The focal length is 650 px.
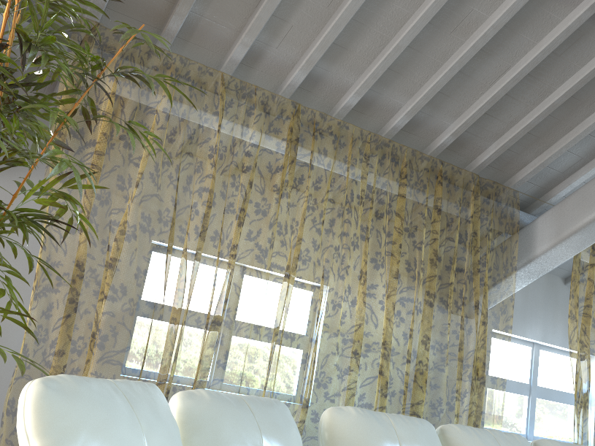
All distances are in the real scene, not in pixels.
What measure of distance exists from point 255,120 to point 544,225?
5450 mm

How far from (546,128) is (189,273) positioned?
580cm

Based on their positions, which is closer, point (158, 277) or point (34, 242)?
point (34, 242)

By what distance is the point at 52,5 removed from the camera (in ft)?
7.10

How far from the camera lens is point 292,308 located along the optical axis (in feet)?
30.9

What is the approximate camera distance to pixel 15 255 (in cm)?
233

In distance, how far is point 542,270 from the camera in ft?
17.4

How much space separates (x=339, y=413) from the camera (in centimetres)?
198

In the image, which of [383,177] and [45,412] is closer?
[45,412]

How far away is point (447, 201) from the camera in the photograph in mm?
9014

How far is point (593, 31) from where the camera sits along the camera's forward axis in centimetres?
407

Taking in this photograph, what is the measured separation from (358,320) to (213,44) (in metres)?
10.2

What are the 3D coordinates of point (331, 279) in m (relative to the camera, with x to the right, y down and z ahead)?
(0.48, 0.79, 9.05)

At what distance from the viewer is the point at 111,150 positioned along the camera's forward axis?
969 cm

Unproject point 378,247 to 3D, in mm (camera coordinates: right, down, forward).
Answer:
(1230, 375, 9862)

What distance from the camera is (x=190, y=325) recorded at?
30.3 ft

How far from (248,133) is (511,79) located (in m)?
5.55

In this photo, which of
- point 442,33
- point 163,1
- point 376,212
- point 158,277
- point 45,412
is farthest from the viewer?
point 376,212

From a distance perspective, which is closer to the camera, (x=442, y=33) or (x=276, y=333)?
(x=442, y=33)

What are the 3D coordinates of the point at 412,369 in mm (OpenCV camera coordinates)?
(1599, 2033, 9068)

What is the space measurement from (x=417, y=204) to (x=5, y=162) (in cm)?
848

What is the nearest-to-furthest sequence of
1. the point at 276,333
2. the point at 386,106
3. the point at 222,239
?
the point at 386,106 < the point at 222,239 < the point at 276,333

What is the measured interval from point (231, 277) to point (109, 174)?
4649 mm
